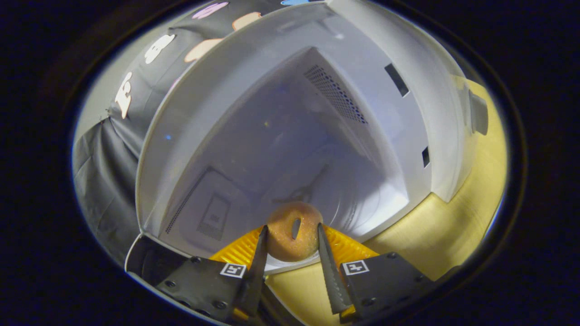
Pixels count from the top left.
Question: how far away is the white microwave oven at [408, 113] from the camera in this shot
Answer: 0.065 meters

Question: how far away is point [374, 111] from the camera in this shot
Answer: 0.068 meters

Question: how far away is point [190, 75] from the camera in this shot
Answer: 0.040 meters

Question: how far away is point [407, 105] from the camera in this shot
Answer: 0.062 meters

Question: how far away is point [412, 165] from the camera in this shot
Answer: 0.088 meters

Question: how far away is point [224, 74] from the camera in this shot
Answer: 0.045 meters

